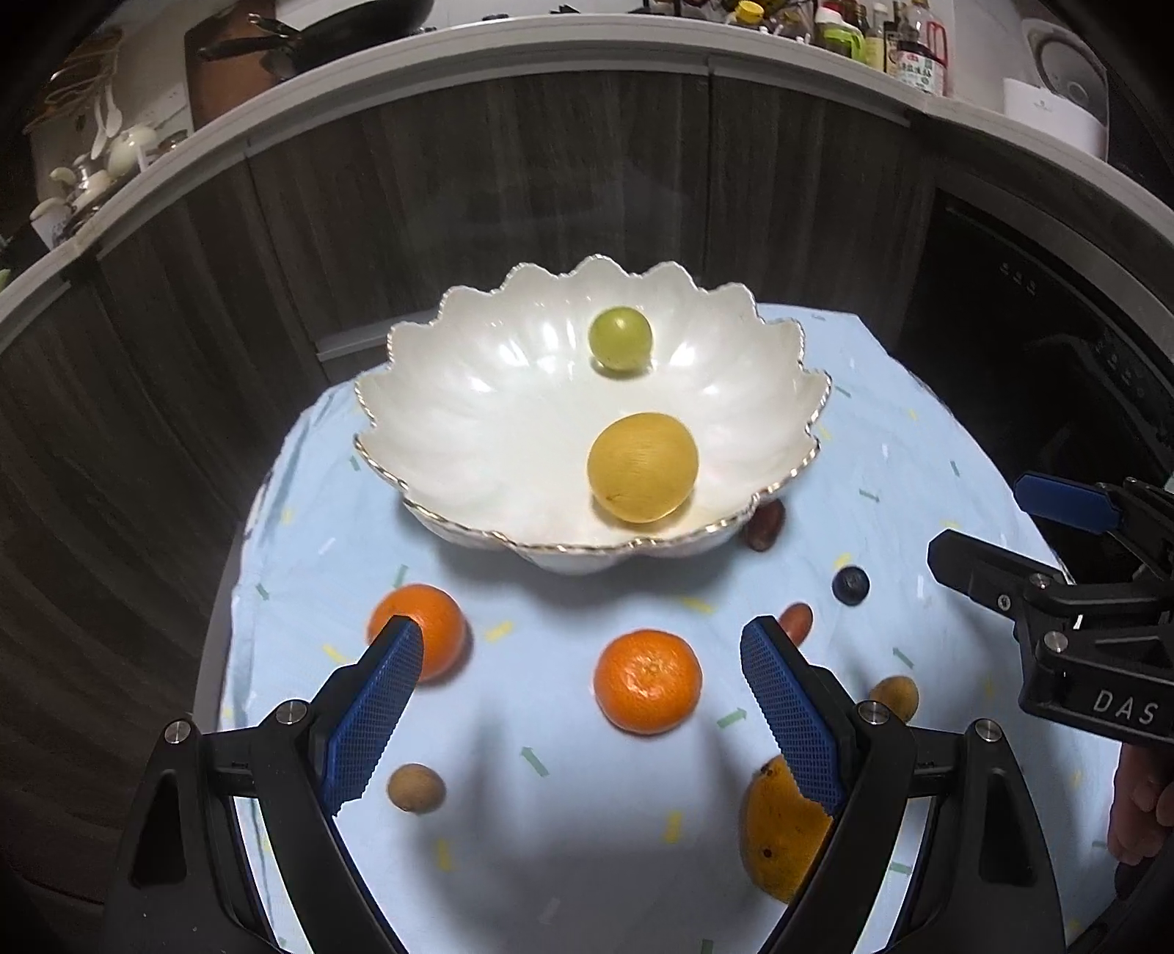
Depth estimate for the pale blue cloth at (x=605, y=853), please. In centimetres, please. 14.3 centimetres
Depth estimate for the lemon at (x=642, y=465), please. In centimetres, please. 20.9 centimetres
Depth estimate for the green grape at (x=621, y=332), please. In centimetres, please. 30.4 centimetres
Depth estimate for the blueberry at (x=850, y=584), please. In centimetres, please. 20.7 centimetres
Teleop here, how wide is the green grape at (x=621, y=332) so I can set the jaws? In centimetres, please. 4.6 centimetres
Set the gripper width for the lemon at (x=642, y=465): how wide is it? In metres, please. 0.056 metres
